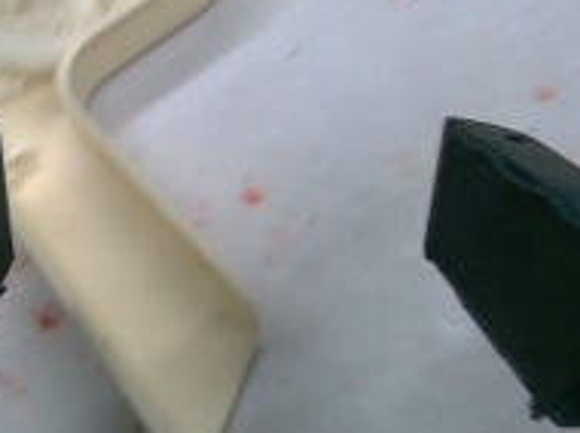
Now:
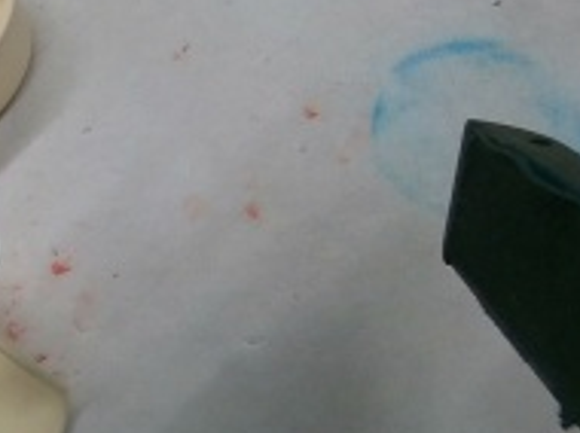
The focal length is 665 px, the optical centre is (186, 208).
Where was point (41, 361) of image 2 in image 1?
[225, 289]
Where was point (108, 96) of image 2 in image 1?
[319, 21]
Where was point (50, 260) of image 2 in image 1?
[243, 186]
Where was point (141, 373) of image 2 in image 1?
[333, 326]
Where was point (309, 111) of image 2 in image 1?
[543, 91]
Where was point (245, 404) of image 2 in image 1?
[441, 382]
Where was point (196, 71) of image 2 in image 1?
[421, 17]
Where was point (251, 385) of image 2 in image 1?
[450, 365]
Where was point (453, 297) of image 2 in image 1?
out of view
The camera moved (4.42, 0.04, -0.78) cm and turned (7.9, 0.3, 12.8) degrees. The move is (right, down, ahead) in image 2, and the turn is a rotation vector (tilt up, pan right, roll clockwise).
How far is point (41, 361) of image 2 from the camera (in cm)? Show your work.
In image 1: (225, 289)
Lens distortion: small
With the camera's turn undone = (225, 289) rotated by (-7.9, -0.3, -12.8) degrees = (250, 373)
Parallax in x = 250 − 41 = 209 px
Pixels from centre = 250 − 186 = 64 px
Depth = (focal length × move right − pixels from centre × move ahead) / parallax = (665 × 4.42 − 64 × (-0.78)) / 209 = (2939.3 − (-49.92)) / 209 = 2989.22 / 209 = 14.3 cm
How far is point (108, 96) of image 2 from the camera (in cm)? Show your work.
In image 1: (319, 21)
Lens distortion: small
With the camera's turn undone = (319, 21) rotated by (-7.9, -0.3, -12.8) degrees = (278, 93)
Parallax in x = 278 − 108 = 170 px
Pixels from centre = 278 − 186 = 92 px
Depth = (focal length × move right − pixels from centre × move ahead) / parallax = (665 × 4.42 − 92 × (-0.78)) / 170 = (2939.3 − (-71.76)) / 170 = 3011.06 / 170 = 17.7 cm
